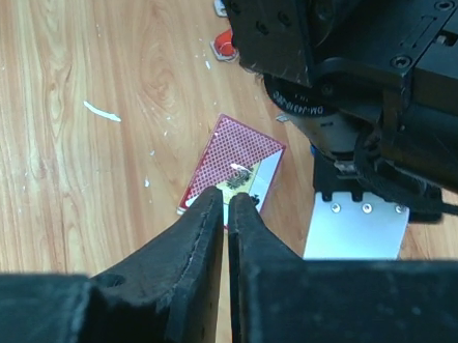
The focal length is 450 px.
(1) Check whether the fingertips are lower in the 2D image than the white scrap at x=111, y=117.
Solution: Yes
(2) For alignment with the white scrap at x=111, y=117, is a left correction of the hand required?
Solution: Yes
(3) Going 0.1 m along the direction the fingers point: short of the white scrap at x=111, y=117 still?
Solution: Yes
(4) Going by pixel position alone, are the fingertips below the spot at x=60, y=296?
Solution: No
